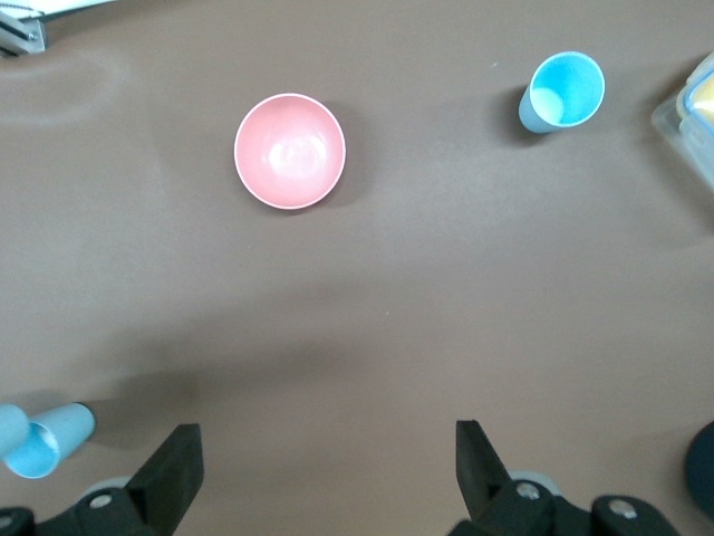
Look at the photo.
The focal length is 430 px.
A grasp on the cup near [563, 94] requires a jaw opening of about 0.08 metres.
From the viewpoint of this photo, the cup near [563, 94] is 0.51 metres away.
